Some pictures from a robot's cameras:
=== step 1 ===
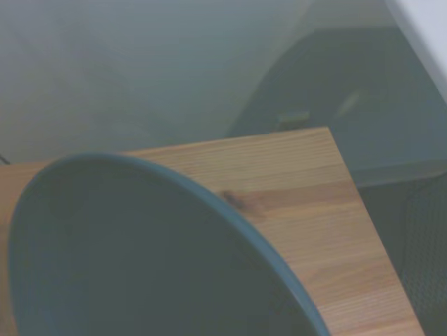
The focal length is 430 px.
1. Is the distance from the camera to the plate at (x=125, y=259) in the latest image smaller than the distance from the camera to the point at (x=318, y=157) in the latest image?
yep
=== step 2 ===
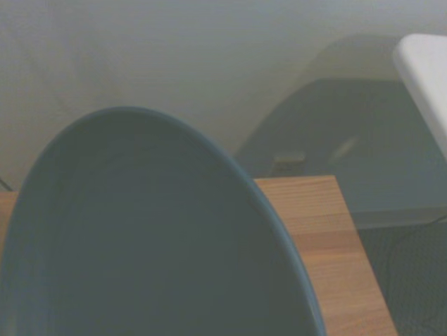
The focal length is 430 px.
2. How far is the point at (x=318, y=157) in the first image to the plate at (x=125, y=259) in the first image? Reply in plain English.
Going straight from the point at (x=318, y=157) in the first image to the plate at (x=125, y=259) in the first image covers 25.2cm.
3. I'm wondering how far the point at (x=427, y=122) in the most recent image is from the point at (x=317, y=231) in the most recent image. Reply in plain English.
The point at (x=317, y=231) in the most recent image and the point at (x=427, y=122) in the most recent image sit about 25.3cm from each other.
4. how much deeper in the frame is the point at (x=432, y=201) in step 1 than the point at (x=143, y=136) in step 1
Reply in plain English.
With the point at (x=143, y=136) in step 1 set to zero depth, the point at (x=432, y=201) in step 1 sits at 52.1cm.
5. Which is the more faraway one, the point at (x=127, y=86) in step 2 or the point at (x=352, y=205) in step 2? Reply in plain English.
Measured from the camera, the farther of the point at (x=127, y=86) in step 2 and the point at (x=352, y=205) in step 2 is the point at (x=352, y=205) in step 2.
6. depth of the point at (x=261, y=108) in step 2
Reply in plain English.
Seen from the camera, the point at (x=261, y=108) in step 2 lies at a depth of 80.0cm.
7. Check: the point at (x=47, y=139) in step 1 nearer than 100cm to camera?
yep
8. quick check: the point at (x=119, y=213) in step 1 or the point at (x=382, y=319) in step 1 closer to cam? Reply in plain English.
Between the point at (x=119, y=213) in step 1 and the point at (x=382, y=319) in step 1, the one closer to the camera is the point at (x=119, y=213) in step 1.
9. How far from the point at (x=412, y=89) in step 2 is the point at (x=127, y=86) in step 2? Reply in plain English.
The estimated distance from the point at (x=412, y=89) in step 2 to the point at (x=127, y=86) in step 2 is 42.1cm.
